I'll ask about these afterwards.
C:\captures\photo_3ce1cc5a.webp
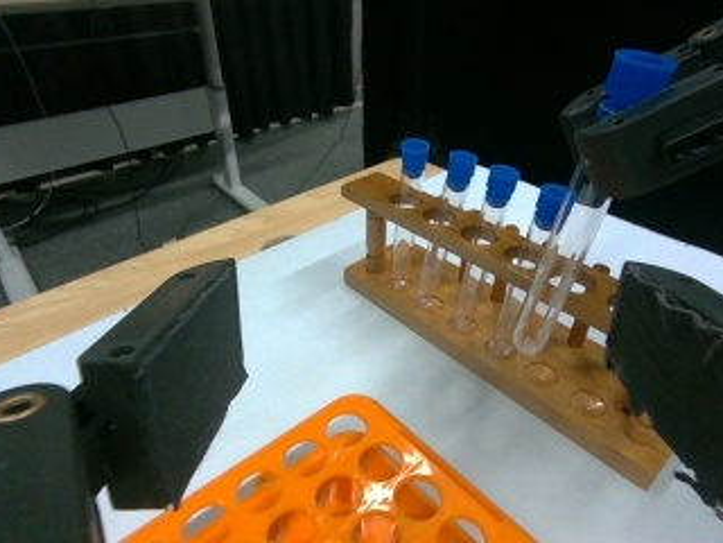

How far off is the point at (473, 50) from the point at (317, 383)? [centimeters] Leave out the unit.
106.9
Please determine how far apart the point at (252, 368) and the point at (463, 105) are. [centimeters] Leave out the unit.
107.7
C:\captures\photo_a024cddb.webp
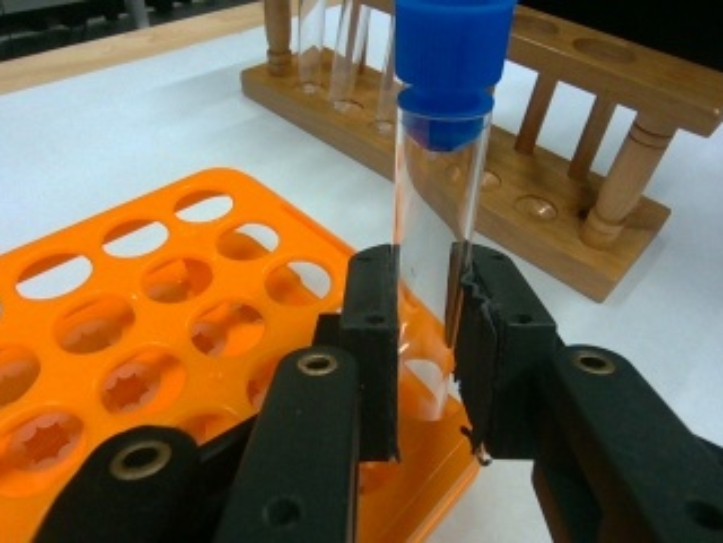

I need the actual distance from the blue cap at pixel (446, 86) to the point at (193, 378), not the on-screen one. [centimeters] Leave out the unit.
8.4
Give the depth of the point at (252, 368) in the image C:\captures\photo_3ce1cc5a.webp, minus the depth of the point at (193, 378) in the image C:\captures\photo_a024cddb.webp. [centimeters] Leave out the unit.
20.7
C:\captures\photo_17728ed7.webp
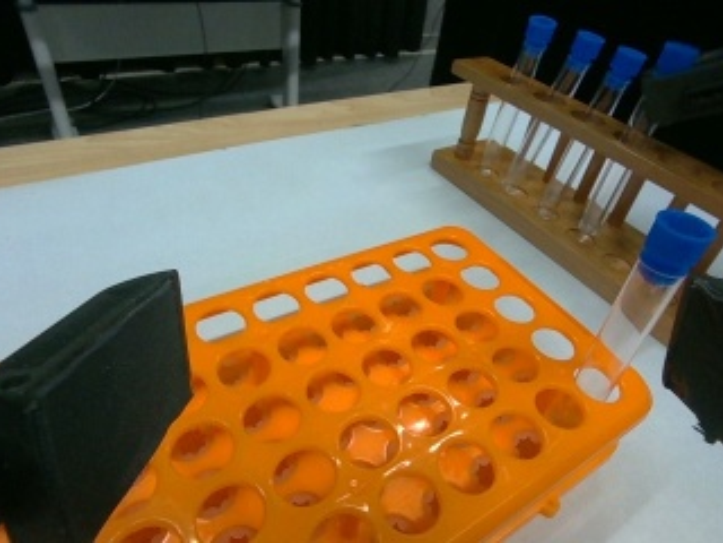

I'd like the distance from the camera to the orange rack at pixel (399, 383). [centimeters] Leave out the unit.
17.9
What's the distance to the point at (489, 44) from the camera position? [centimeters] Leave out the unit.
129.8
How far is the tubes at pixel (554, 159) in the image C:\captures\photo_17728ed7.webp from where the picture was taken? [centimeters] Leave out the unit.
35.5
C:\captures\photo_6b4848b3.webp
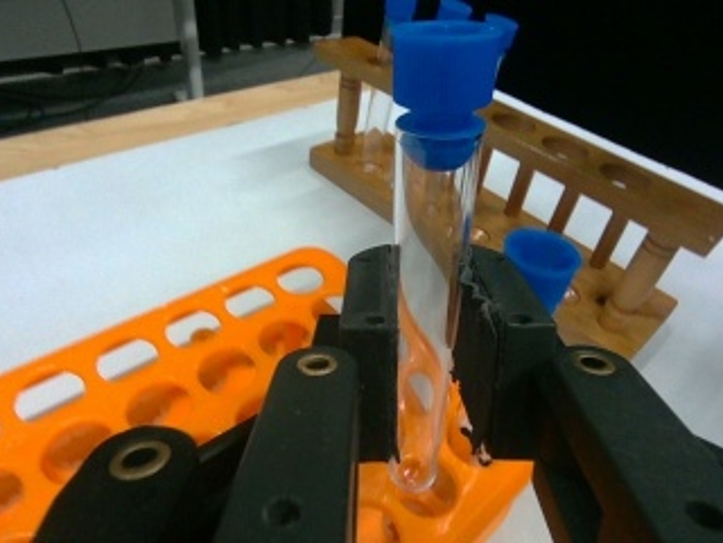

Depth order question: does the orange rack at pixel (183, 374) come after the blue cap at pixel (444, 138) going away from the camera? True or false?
True.
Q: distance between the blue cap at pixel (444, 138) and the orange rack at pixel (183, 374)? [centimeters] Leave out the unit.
12.5
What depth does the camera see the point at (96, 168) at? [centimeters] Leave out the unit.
32.5
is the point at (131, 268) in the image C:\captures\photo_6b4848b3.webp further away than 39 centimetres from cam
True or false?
False.
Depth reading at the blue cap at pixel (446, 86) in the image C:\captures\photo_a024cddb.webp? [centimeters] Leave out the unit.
6.1
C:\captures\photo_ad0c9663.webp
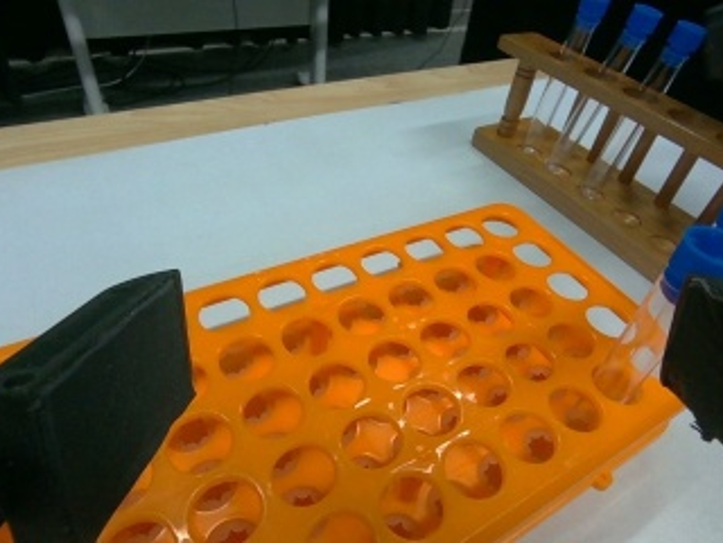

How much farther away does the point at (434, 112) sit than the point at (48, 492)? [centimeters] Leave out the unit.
37.4
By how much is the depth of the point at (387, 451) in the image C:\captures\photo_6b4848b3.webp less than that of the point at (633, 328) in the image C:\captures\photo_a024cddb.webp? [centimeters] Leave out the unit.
10.6
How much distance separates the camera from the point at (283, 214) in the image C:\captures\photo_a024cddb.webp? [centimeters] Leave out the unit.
15.2
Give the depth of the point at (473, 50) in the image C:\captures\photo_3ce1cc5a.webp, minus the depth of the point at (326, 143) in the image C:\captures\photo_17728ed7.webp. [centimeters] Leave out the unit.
73.9
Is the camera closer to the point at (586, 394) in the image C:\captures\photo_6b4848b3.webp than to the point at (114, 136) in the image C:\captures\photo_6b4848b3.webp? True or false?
True.
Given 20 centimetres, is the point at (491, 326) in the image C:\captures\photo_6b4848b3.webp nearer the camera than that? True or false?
True.
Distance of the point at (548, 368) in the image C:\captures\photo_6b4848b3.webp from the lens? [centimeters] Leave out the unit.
7.2
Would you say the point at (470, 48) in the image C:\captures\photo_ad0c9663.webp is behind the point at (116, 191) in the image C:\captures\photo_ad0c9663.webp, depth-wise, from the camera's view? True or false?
True.
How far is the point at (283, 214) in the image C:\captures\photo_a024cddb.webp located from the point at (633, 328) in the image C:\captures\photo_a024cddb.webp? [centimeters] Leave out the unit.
14.2
